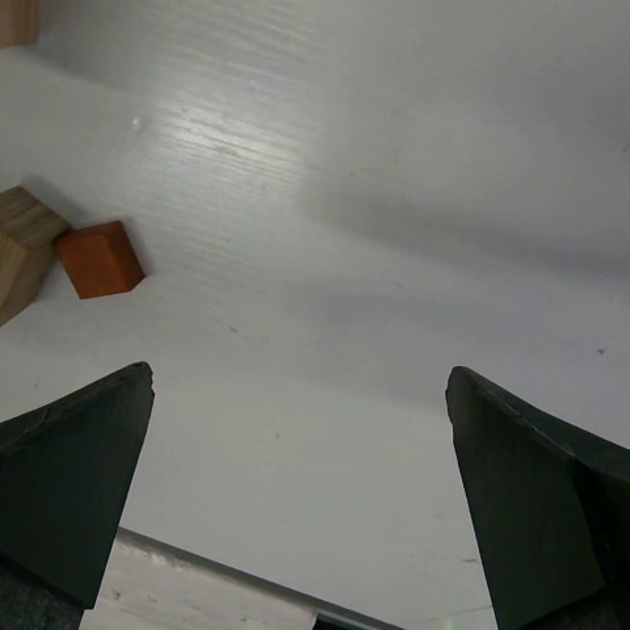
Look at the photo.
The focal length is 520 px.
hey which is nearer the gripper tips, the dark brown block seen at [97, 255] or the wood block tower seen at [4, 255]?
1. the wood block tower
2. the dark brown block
2
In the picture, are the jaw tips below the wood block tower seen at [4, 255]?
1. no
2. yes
2
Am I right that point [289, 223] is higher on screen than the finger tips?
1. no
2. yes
2
